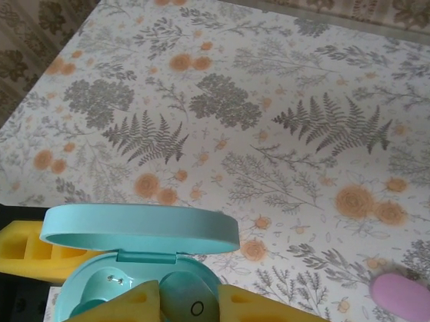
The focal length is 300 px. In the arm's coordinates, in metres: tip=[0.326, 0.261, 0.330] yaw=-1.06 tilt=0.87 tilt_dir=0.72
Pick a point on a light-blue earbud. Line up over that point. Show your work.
Light-blue earbud: pixel (191, 306)
Spot straight below the gripper: (189, 298)
Error right in the image ≈ 0.004 m
Error up in the image ≈ -0.003 m
Image right, in the arm's axes = (cos(yaw), sin(yaw)) = (cos(-1.06), sin(-1.06)) = (0.489, -0.872)
Image up, in the arm's axes = (-sin(yaw), cos(yaw)) = (0.872, 0.489)
Move = error right * image right + error up * image up = 0.004 * (0.489, -0.872) + (-0.003) * (0.872, 0.489) = (-0.001, -0.005) m
Goal = tip + move = (0.326, 0.261) + (-0.001, -0.005) = (0.325, 0.256) m
Length of the move = sqrt((-0.001)^2 + (-0.005)^2) = 0.005 m
Lined up before the move (within 0.02 m)? 0.005 < 0.02, so yes
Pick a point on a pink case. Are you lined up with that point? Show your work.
Pink case: pixel (401, 295)
Spot straight below the gripper: (189, 298)
Error right in the image ≈ 0.162 m
Error up in the image ≈ 0.008 m
Image right, in the arm's axes = (cos(yaw), sin(yaw)) = (cos(-1.06), sin(-1.06)) = (0.489, -0.872)
Image up, in the arm's axes = (-sin(yaw), cos(yaw)) = (0.872, 0.489)
Move = error right * image right + error up * image up = 0.162 * (0.489, -0.872) + 0.008 * (0.872, 0.489) = (0.086, -0.137) m
Goal = tip + move = (0.326, 0.261) + (0.086, -0.137) = (0.412, 0.124) m
Length of the move = sqrt(0.086^2 + (-0.137)^2) = 0.162 m
Lined up (within 0.02 m)? 0.162 >= 0.02, so no
